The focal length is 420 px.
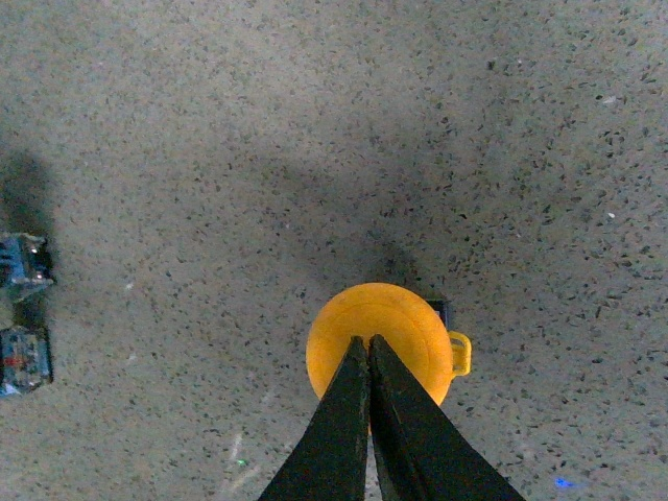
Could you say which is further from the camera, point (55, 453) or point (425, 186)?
point (55, 453)

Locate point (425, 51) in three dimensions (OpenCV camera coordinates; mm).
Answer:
(37, -84, 169)

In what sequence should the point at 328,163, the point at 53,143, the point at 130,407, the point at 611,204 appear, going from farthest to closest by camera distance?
the point at 53,143, the point at 130,407, the point at 328,163, the point at 611,204

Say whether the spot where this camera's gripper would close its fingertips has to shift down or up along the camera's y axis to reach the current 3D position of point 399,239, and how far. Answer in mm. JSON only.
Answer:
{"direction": "up", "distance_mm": 29}

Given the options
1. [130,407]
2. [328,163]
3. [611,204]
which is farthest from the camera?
[130,407]

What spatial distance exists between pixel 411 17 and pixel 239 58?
0.268 ft

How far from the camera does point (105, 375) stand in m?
0.21

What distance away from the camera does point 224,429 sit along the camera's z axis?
18.8 cm

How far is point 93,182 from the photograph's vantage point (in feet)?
0.72

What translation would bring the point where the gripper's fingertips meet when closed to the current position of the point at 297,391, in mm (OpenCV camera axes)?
(-24, 36, 78)

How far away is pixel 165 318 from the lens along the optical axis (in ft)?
0.66

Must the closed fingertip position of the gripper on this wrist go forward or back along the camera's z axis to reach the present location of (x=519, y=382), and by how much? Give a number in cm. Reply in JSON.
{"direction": "forward", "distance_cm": 5.1}

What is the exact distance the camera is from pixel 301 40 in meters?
0.19

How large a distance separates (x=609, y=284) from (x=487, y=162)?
61 mm

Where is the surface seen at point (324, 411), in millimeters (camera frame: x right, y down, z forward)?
(-2, 27, 72)

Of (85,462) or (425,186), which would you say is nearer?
(425,186)

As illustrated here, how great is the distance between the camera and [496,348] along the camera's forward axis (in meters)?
0.15

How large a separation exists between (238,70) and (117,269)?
0.385 ft

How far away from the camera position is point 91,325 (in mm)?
216

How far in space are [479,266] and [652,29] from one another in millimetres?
102

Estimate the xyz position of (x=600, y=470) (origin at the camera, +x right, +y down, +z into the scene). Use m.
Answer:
(0.092, 0.074, 0.142)

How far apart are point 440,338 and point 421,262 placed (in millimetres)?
71

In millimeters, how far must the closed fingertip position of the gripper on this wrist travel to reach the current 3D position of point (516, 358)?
80

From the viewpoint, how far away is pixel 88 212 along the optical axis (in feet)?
0.72

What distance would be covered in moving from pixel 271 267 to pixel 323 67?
0.301 feet

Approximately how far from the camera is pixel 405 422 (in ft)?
0.23

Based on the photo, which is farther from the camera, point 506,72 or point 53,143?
point 53,143
